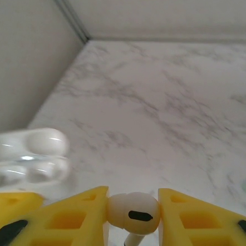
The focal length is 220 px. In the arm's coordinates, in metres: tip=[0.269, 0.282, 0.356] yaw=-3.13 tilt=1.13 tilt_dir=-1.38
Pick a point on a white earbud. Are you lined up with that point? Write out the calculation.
White earbud: at (133, 215)
Going straight down, the gripper lands at: (133, 197)
Offset right in the picture ≈ 0.004 m
Offset up in the picture ≈ -0.009 m
Picture right, in the arm's axes = (cos(yaw), sin(yaw)) = (cos(-3.13), sin(-3.13)) = (-1.000, -0.012)
Picture up, in the arm's axes = (-sin(yaw), cos(yaw)) = (0.012, -1.000)
Move = offset right * picture right + offset up * picture up = 0.004 * (-1.000, -0.012) + (-0.009) * (0.012, -1.000) = (-0.004, 0.009) m
New position = tip + move = (0.269, 0.282) + (-0.004, 0.009) = (0.265, 0.291) m
Length of the move = sqrt((-0.004)^2 + 0.009^2) = 0.010 m
Lined up (within 0.02 m)? 0.010 < 0.02, so yes
